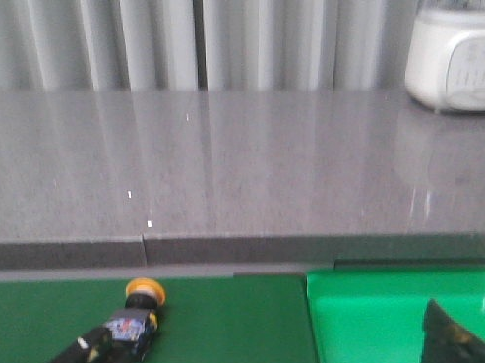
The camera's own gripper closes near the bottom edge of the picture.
**I need the distance from the fingertips to the green tray @ (393, 355).**
17.7 inches

